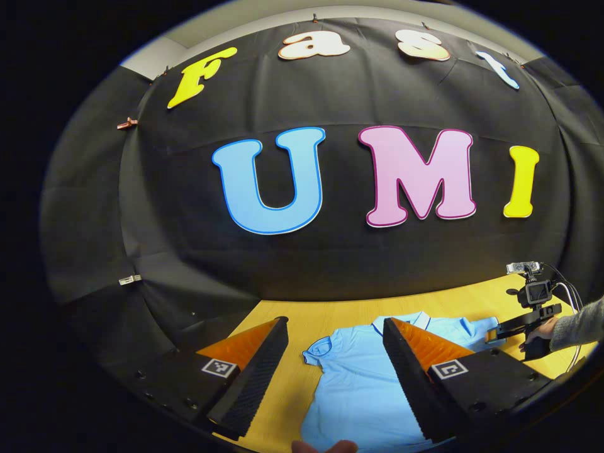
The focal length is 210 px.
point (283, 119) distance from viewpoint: 0.497 metres
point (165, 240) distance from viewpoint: 0.636 metres
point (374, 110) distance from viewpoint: 0.450 metres
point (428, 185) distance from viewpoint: 0.460 metres
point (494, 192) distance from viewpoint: 0.409 metres
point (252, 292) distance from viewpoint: 0.726 metres
